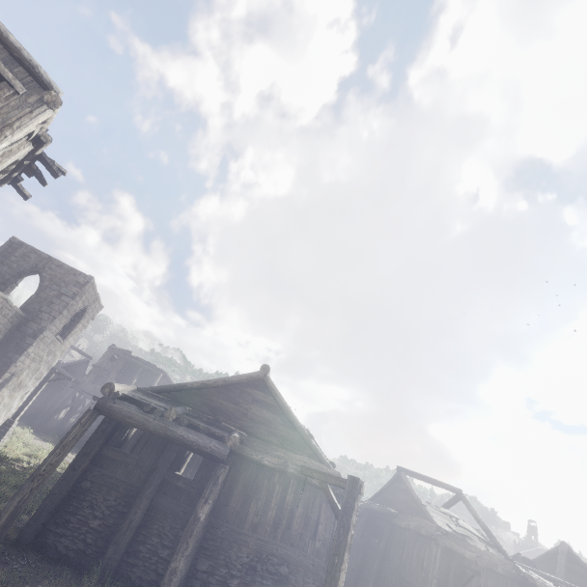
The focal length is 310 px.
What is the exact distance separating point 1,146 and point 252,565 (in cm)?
1408

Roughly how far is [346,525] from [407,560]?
1680cm

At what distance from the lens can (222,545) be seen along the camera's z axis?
1039cm

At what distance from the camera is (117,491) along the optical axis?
10535 millimetres

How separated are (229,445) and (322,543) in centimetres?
522

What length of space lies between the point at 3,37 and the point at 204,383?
1163 centimetres

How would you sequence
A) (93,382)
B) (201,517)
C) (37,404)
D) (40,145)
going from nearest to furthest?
(201,517) → (40,145) → (37,404) → (93,382)

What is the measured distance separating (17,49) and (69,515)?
1336 centimetres

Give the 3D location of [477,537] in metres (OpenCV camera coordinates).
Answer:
(11.15, 14.79, 18.30)

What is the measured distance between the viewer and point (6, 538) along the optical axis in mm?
9192

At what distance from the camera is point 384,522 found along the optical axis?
21.5 metres

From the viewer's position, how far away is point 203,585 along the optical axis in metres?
9.79

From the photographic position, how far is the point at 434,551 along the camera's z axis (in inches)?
645

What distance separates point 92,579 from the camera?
25.7 feet

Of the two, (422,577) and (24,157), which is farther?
(422,577)

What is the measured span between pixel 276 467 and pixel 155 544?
451 centimetres

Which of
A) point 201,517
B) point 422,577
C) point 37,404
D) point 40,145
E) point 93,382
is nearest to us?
point 201,517

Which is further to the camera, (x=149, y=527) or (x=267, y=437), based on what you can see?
(x=267, y=437)

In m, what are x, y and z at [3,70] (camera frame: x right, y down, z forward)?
(-6.77, -5.19, 7.40)

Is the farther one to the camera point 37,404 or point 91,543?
point 37,404

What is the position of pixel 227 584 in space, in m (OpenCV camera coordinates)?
(-2.15, 9.50, 9.93)

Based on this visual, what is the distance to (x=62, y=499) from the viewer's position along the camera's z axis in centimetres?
1007

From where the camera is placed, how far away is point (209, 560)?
33.3 feet
